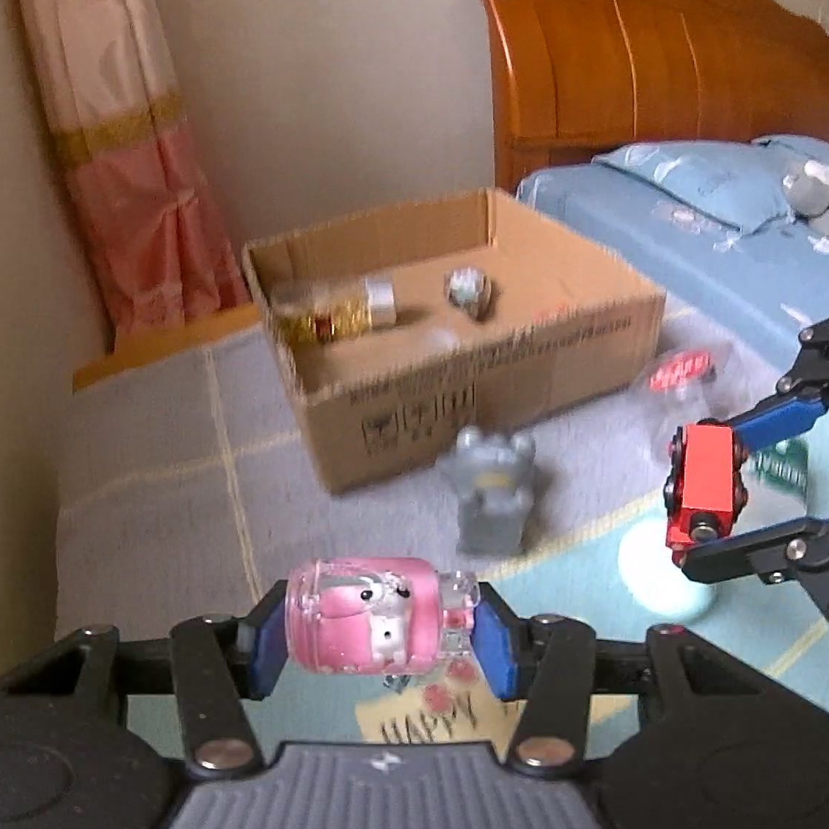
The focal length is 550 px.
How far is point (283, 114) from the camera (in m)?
1.004
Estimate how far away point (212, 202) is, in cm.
89.5
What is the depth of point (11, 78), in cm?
47.9
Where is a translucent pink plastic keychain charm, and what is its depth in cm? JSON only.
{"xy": [366, 617], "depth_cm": 13.1}
